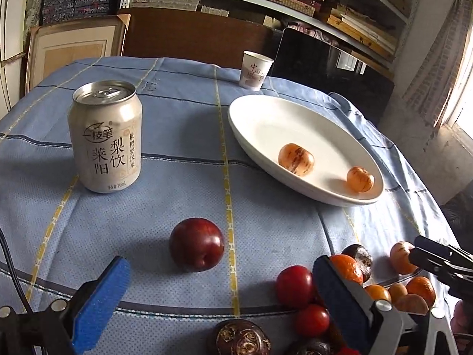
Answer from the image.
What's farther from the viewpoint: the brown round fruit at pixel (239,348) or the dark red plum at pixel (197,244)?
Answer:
dark red plum
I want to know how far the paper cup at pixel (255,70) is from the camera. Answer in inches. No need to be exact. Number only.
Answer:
17
